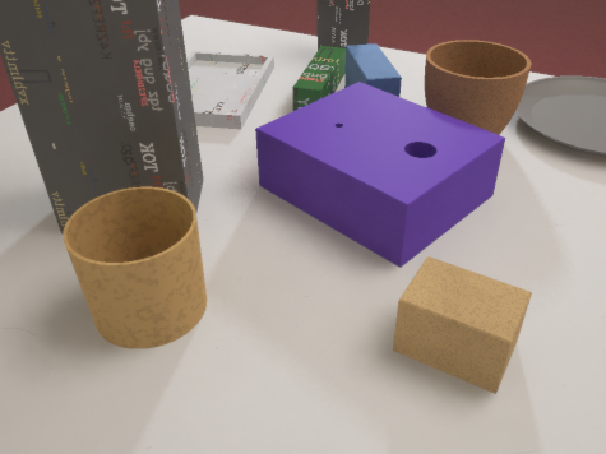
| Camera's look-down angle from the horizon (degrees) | 38 deg |
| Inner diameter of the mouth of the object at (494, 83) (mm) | 80 mm |
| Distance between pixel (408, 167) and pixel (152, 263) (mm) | 183 mm |
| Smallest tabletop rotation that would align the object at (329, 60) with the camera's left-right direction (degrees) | 75 deg |
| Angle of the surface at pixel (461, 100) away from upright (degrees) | 5 deg |
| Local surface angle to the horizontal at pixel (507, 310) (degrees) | 0 deg |
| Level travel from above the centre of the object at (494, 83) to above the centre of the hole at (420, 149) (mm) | 134 mm |
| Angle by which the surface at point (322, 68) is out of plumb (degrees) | 90 deg |
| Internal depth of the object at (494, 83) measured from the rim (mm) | 70 mm |
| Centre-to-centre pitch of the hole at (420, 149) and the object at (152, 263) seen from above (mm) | 204 mm |
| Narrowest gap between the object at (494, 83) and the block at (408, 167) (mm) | 28 mm |
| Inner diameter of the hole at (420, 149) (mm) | 23 mm |
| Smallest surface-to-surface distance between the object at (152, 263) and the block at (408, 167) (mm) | 101 mm |
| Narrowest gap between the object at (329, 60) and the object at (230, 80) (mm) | 42 mm |
